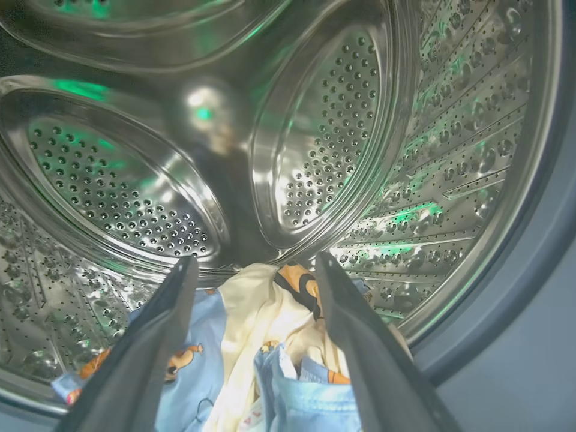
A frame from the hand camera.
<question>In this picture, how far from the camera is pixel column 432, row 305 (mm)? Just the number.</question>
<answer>192</answer>
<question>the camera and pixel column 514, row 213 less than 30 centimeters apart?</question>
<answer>yep</answer>
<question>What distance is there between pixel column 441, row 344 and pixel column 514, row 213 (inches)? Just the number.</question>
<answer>3.2</answer>
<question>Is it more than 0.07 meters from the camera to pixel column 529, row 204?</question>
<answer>yep</answer>
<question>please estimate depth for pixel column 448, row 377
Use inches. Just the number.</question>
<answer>6.3</answer>
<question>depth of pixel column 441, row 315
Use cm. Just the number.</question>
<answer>18.2</answer>
